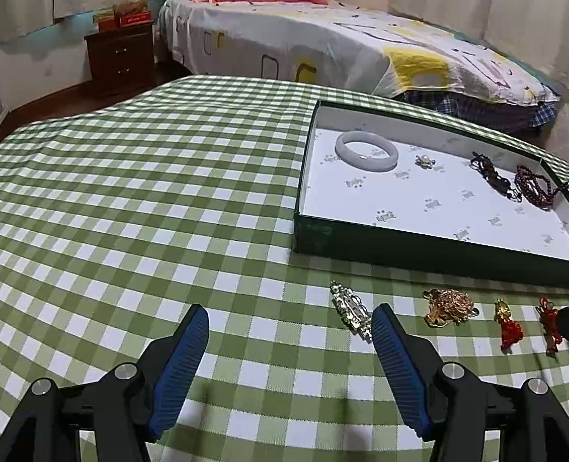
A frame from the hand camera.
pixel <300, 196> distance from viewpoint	207 mm.
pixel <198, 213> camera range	240 mm.
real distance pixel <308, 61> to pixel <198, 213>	613 mm.
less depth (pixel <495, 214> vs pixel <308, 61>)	Pixel <495, 214>.
